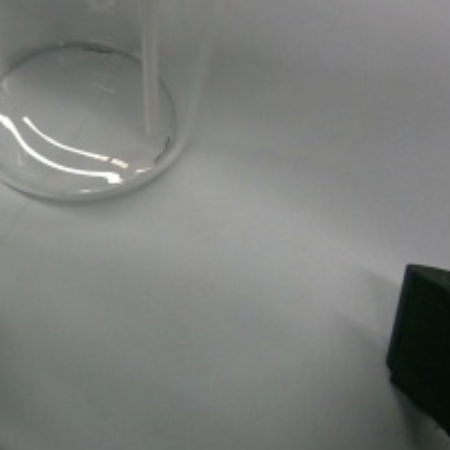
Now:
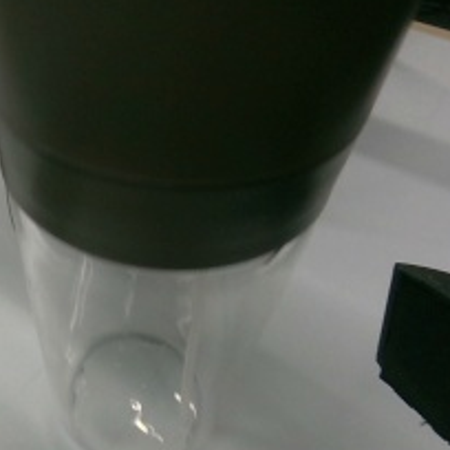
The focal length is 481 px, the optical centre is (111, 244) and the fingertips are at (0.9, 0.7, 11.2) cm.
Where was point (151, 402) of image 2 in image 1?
[100, 121]
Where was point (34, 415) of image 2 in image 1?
out of view
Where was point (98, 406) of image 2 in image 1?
[24, 133]
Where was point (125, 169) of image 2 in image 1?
out of view
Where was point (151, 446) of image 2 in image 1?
[102, 172]
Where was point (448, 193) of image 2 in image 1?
out of view
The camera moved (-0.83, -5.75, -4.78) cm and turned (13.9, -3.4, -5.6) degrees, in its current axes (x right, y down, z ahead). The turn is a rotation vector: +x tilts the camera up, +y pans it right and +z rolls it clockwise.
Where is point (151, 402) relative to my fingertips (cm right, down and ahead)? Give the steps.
Match in image 1: (100, 121)
Lens distortion: small
With the camera's turn undone = (100, 121) rotated by (-13.9, 3.4, 5.6) degrees = (135, 241)
Disparity in y = 241 - 402 = -161 px
Pixels from centre = 241 - 244 = -3 px
Depth = (focal length · move down - pixels from centre · move ahead) / disparity = (481 · (-5.75) - (-3) · (-4.78)) / (-161) = (-2765.75 - 14.34) / (-161) = -2780.09 / (-161) = 17.3 cm
Right of the camera = (x - centre x) · depth / focal length = (151 - 111) · 17.3 / 481 = 1.4 cm
Down from the camera = (y - centre y) · depth / focal length = (402 - 244) · 17.3 / 481 = 5.7 cm
Offset = (right, down, depth) - fingertips = (1.4, 5.7, 17.3) - (0.9, 0.7, 11.2) = (0.5, 5.0, 6.1) cm
If I closed now, would that point be between the fingertips? no
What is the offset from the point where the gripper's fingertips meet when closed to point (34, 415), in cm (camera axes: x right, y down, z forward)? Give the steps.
Match in image 1: out of view, so can't triangulate
Depth by eye ≈ 16.8 cm
Right of the camera = (x - centre x) · depth / focal length = (34 - 111) · 16.8 / 481 = -2.7 cm
Down from the camera = (y - centre y) · depth / focal length = (415 - 244) · 16.8 / 481 = 6.0 cm
Offset = (right, down, depth) - fingertips = (-2.7, 6.0, 16.8) - (0.9, 0.7, 11.2) = (-3.6, 5.3, 5.6) cm
If I closed now, would that point be between the fingertips? no
